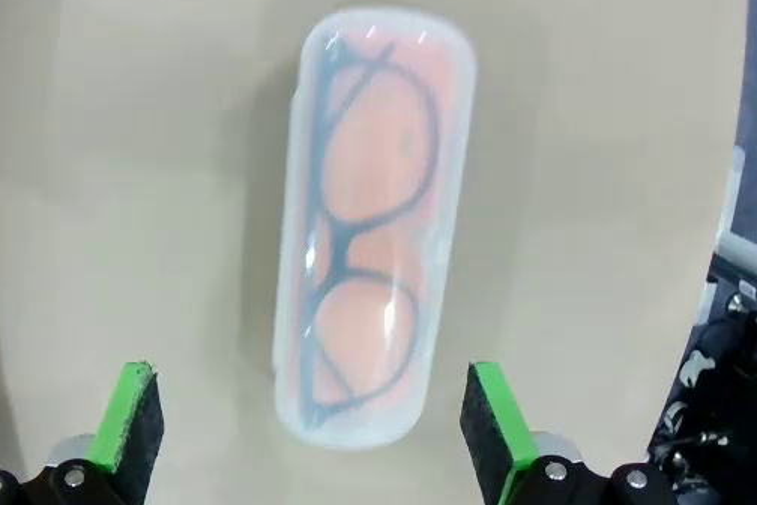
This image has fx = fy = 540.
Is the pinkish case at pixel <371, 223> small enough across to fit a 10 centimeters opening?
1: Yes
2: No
1: Yes
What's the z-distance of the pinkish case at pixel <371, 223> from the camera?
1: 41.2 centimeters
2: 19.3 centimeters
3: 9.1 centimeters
2: 19.3 centimeters
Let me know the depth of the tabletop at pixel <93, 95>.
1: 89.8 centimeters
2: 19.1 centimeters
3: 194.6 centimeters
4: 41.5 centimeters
2: 19.1 centimeters
